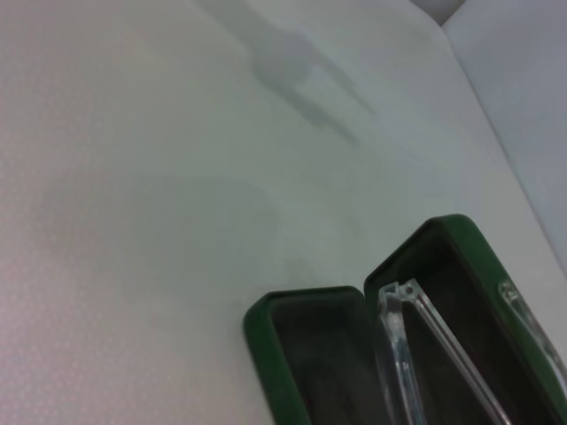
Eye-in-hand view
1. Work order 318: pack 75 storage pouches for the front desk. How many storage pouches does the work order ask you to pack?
The work order asks for 75 storage pouches.
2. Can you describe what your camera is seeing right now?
I see a pale, mostly bare surface with soft shadows falling across it. In the lower right is an open green container with a dark interior, along with some clear, shiny, bar-like pieces.
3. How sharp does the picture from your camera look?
Somewhat soft and grainy
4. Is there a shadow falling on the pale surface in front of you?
Yes, there is
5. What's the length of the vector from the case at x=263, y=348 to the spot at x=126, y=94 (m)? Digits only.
0.144
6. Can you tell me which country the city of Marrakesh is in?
Morocco
